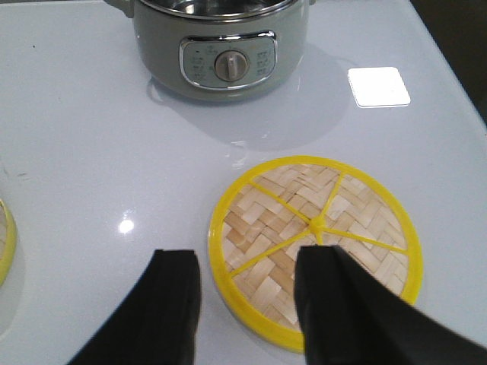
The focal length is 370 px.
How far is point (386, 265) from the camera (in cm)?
37.3
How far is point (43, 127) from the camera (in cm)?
51.3
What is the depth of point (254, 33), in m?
0.440
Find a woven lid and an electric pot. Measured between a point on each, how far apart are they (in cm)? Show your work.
Woven lid: pixel (290, 203), depth ≈ 40.3 cm
Electric pot: pixel (211, 49), depth ≈ 44.1 cm
Gap in the image plane ≈ 19.8 cm
Depth gap = 44.1 − 40.3 = 3.8 cm
Total distance = √(gap in the image plane² + depth gap²) = √(19.8² + 3.8²) = 20.2 cm
